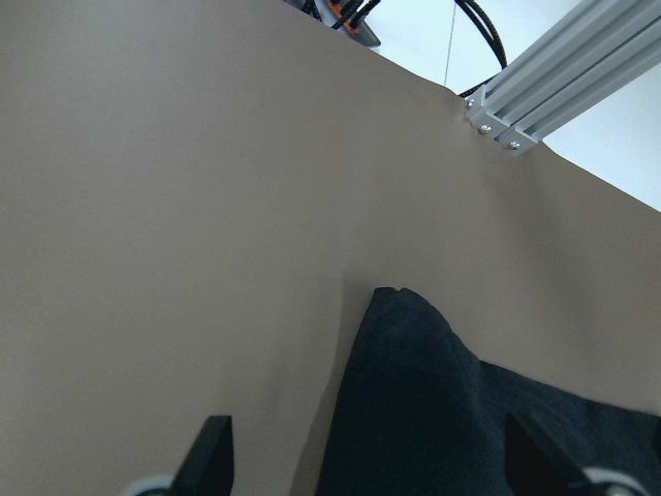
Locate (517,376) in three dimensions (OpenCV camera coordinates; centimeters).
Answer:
(13.6, 9.2, 34.9)

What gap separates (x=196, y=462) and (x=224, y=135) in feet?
0.768

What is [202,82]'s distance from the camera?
1.037 ft

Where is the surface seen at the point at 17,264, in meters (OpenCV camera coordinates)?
(-0.155, 0.007, 0.236)

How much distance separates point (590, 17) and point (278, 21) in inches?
8.46

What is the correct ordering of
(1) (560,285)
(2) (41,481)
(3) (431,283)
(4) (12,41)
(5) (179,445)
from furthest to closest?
1. (1) (560,285)
2. (3) (431,283)
3. (4) (12,41)
4. (5) (179,445)
5. (2) (41,481)

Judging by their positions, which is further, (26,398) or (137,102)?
(137,102)

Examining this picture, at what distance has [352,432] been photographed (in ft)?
0.911

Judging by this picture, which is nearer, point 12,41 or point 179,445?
point 179,445

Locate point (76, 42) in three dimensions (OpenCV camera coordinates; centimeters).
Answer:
(-15.2, -12.4, 28.7)

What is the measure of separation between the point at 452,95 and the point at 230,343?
0.283m

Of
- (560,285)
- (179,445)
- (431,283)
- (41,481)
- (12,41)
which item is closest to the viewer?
(41,481)

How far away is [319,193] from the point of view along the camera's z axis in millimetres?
328

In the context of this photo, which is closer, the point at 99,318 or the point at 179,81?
the point at 99,318

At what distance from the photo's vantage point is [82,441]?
224 mm

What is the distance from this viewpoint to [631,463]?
37.5 cm

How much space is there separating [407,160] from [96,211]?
0.222 meters

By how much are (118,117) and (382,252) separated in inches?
7.38

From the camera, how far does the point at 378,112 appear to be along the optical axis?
37.4cm

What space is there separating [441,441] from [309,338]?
10.2 centimetres

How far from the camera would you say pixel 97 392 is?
0.234 meters

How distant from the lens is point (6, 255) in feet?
0.773

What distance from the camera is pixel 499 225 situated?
0.392m
